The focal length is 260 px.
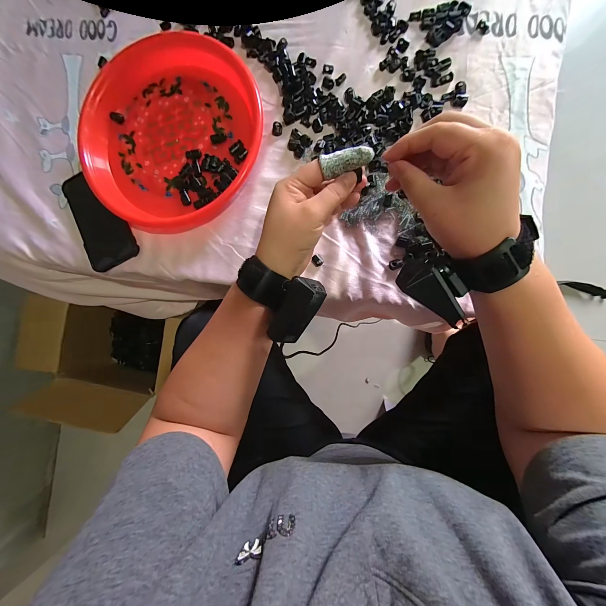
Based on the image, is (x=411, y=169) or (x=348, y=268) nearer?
(x=411, y=169)

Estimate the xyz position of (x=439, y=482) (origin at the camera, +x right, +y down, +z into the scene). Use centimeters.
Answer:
(12.7, 16.7, 23.8)

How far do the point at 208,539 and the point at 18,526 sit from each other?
1138 millimetres

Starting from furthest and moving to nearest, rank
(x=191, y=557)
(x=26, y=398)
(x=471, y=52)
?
(x=26, y=398), (x=471, y=52), (x=191, y=557)

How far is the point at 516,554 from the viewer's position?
0.177 metres

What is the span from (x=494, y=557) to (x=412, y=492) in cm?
6.6

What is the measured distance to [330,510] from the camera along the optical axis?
221mm

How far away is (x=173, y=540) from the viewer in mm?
171

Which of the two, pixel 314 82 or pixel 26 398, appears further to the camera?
pixel 26 398

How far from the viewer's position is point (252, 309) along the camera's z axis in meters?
0.257

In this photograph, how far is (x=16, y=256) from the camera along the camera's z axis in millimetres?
385

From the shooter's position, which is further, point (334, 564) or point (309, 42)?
point (309, 42)

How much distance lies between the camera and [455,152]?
18.3cm

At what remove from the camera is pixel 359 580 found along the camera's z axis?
0.174 meters

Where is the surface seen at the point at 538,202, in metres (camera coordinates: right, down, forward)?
(0.284, -0.122, 0.309)

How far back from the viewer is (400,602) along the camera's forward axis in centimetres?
16.4

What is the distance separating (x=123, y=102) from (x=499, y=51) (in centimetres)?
50.4

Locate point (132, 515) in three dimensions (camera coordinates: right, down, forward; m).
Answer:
(-0.118, 0.147, 0.177)

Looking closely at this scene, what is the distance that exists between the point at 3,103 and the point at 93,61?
6.36 inches

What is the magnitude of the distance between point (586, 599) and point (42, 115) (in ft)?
2.502

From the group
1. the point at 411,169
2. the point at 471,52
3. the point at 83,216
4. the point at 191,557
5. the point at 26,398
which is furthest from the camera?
the point at 26,398

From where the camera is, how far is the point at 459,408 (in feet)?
1.188

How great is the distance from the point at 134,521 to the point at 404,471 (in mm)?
229
